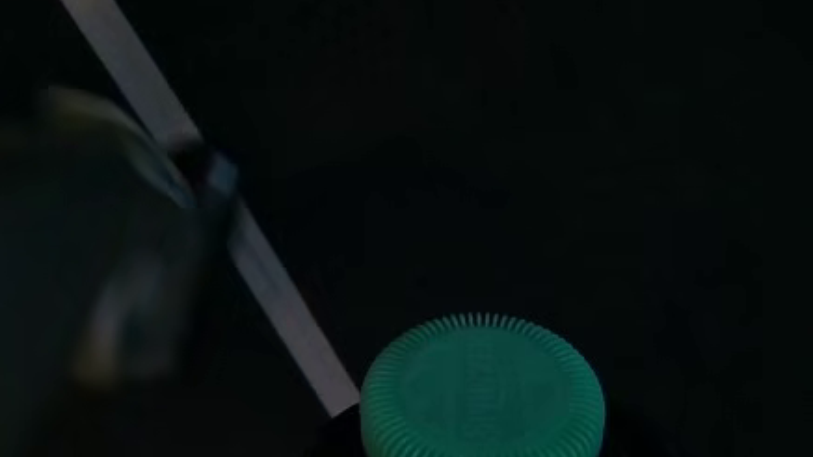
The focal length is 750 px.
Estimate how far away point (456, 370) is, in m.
0.090
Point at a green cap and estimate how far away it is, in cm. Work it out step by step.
Pixel: (482, 407)
Edge pixels: (363, 437), (601, 437)
Size in the image = 601 - 363 = 238 px
Physical size ≈ 2.7 cm
Depth = focal length · physical size / size in the image = 750 · 2.7 / 238 = 8.5 cm
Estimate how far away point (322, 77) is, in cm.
55.2
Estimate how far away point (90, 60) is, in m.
0.532
